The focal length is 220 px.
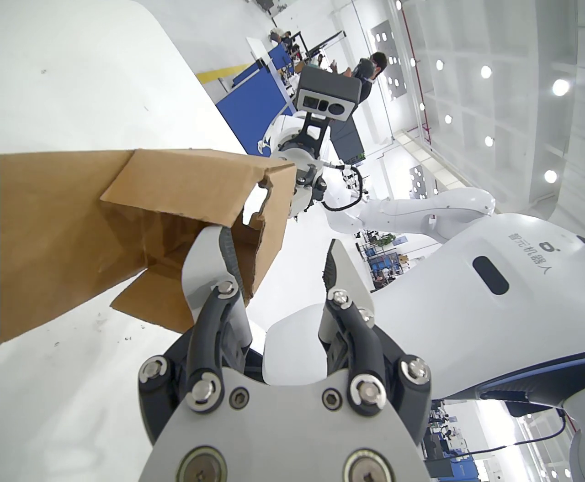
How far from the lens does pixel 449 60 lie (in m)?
4.635

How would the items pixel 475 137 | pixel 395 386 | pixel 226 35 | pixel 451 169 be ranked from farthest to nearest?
1. pixel 451 169
2. pixel 475 137
3. pixel 226 35
4. pixel 395 386

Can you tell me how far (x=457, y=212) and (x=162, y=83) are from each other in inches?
27.16

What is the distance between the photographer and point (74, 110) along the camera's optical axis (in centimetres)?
26.8

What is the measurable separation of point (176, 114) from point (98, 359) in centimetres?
47.7

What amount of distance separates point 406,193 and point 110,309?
7336mm

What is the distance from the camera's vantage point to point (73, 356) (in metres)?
0.192

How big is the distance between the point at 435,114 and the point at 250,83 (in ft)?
23.136

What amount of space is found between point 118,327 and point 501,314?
18.87 inches

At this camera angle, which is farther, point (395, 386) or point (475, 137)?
point (475, 137)

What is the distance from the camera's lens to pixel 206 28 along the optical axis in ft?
8.809

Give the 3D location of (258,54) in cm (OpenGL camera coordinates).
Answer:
(-22.6, 168.0, -182.7)

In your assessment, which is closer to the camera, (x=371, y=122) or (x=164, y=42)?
(x=164, y=42)

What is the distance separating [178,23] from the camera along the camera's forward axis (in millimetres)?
2080

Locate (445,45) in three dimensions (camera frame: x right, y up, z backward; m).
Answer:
(3.674, 4.601, -4.531)

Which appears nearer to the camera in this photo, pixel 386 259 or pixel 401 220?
pixel 401 220

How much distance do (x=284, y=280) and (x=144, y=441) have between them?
7.192 ft

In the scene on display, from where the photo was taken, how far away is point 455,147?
5.565 metres

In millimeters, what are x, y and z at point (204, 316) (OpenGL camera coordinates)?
(-28, -25, -76)

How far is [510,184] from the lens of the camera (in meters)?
4.452

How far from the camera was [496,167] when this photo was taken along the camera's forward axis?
4.648 meters

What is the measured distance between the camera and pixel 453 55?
4469 mm

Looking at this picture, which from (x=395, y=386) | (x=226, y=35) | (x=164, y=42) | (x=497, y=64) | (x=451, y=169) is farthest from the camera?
(x=451, y=169)
